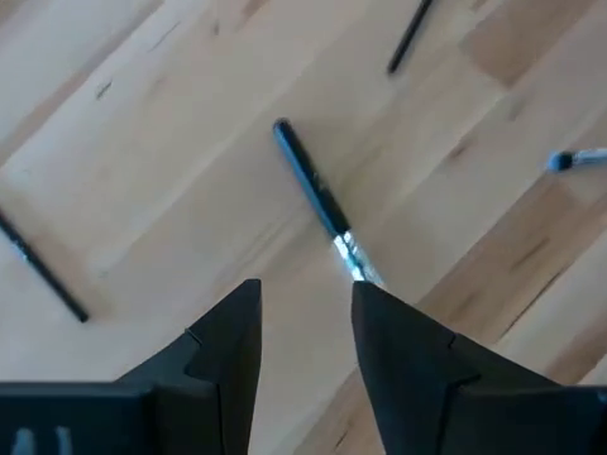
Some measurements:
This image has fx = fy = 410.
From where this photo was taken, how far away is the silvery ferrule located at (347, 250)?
~22.3 cm

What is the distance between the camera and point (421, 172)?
~22.7 cm

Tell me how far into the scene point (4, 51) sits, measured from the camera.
~22.6 cm

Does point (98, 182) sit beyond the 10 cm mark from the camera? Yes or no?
yes

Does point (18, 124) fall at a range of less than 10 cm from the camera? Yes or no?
no

